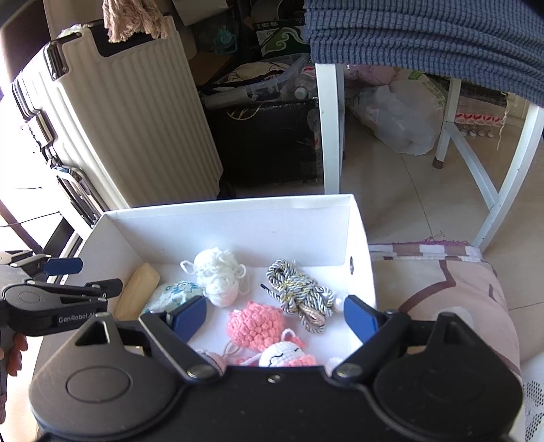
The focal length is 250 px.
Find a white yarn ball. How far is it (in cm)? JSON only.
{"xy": [218, 275], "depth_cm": 27.2}
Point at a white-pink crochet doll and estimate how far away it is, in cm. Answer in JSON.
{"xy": [282, 354], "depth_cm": 20.4}
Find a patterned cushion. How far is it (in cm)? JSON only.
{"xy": [452, 292], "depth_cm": 25.0}
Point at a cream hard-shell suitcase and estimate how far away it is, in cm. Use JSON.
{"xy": [136, 112], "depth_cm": 31.2}
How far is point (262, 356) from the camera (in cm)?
21.3
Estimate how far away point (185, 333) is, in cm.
10.2
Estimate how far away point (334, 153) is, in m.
0.348
